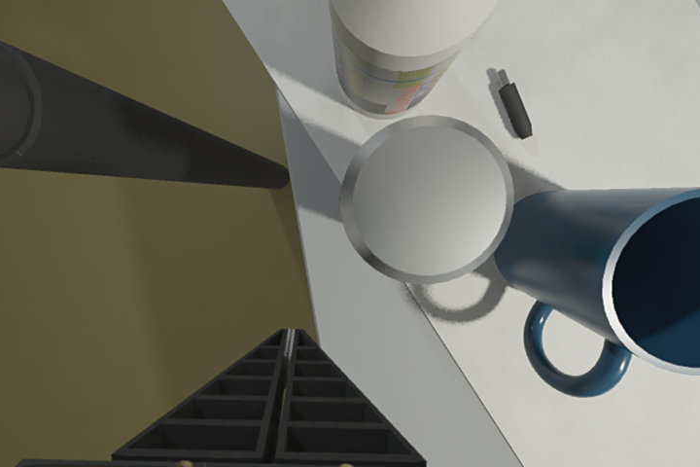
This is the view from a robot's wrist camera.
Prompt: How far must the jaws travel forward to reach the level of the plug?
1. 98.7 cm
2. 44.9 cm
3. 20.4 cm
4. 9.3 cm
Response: 4

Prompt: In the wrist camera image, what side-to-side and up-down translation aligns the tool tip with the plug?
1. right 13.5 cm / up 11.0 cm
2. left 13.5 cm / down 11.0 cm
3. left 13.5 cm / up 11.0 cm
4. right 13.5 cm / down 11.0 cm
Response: 1

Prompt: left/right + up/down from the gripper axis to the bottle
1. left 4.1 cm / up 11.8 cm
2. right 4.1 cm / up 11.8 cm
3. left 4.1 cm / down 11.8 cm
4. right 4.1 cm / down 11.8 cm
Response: 2

